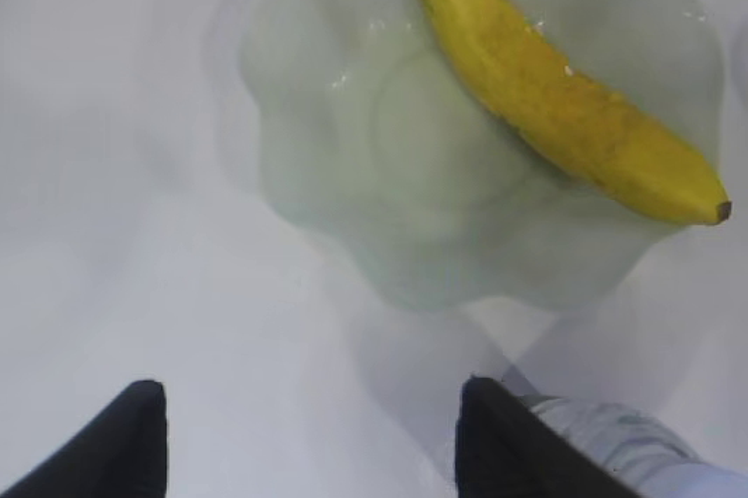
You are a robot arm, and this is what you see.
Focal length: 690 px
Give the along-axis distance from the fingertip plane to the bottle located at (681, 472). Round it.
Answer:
Approx. 4 centimetres.
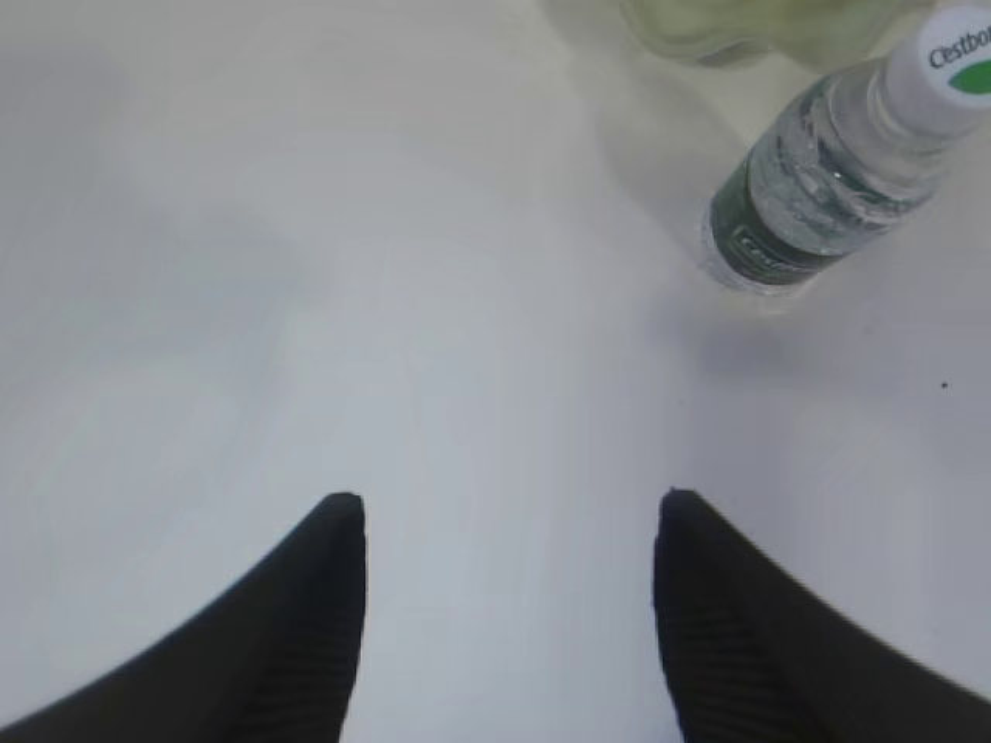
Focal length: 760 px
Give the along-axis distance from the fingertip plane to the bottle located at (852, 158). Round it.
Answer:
Approx. 16 centimetres.
